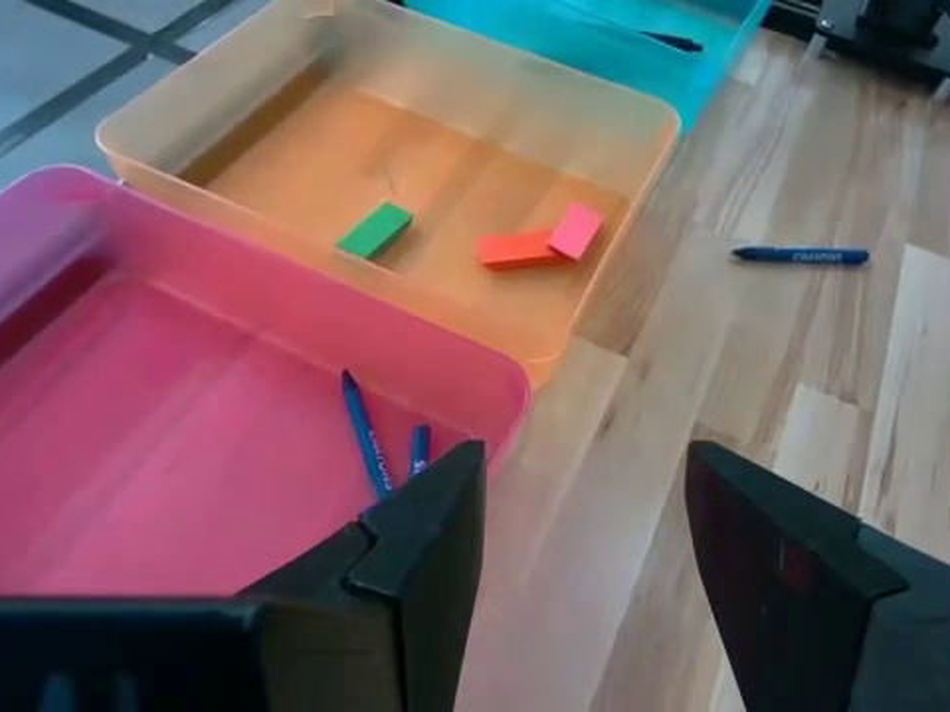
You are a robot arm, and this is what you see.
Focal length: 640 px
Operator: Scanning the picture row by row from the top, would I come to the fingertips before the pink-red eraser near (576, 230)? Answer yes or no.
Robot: No
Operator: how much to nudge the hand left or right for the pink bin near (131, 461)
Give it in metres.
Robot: 0.195 m to the left
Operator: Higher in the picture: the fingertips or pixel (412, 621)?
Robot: The fingertips
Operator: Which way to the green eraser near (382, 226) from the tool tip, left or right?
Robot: Left
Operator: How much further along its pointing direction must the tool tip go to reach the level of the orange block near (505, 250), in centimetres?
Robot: 26.9 cm
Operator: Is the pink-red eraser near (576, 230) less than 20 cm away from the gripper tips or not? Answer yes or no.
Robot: No
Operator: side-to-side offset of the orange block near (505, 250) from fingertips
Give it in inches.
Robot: 1.2 in to the left
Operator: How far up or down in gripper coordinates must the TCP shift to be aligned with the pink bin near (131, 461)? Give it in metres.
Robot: 0.085 m down
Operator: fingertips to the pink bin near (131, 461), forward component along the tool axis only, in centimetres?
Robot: 15.8 cm
